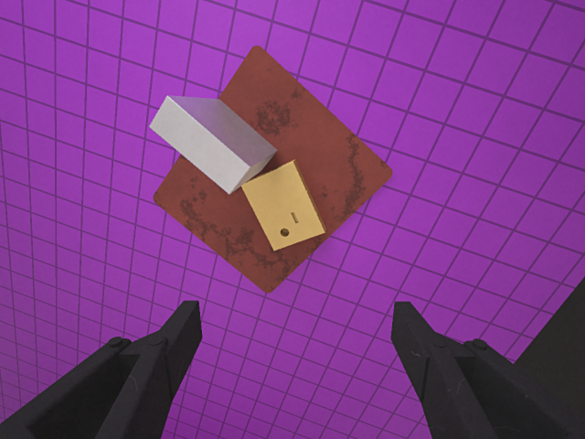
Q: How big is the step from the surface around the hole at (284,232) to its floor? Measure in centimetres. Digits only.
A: 1.3
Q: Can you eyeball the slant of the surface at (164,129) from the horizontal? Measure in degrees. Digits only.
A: 0
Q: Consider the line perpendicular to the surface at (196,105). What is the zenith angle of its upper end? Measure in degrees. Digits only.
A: 90
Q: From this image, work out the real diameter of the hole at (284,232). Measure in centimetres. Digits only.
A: 1.2
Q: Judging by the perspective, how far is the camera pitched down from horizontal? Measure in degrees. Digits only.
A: 68
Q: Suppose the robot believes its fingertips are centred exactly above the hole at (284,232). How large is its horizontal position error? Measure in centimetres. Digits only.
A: 7.8
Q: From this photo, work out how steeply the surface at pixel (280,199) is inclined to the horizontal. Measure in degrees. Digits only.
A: 0
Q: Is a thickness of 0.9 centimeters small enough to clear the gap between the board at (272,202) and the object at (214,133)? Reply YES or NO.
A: NO.
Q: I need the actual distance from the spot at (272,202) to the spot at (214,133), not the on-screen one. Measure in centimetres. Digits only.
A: 13.7
